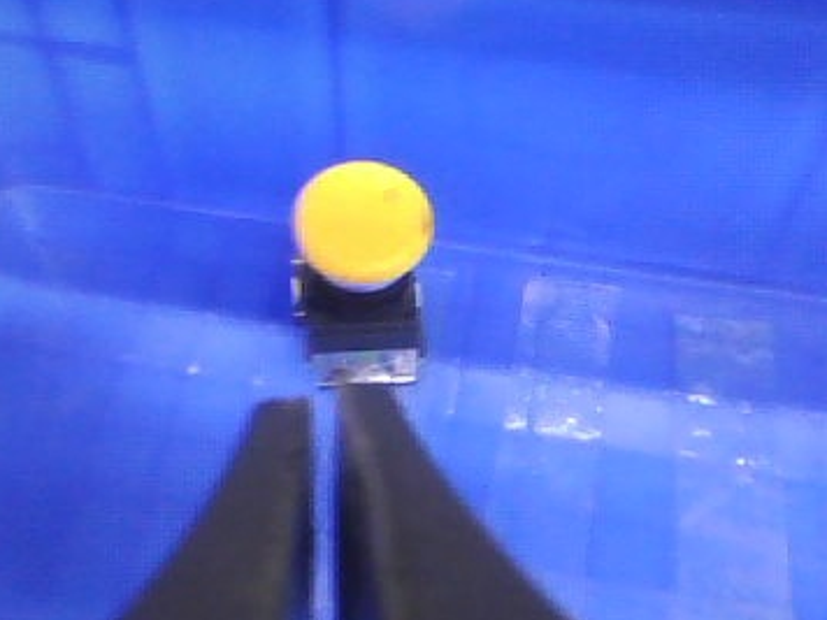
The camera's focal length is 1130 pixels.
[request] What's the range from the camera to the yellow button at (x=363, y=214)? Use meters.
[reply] 0.299 m
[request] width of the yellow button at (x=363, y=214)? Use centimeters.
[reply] 3.6 cm
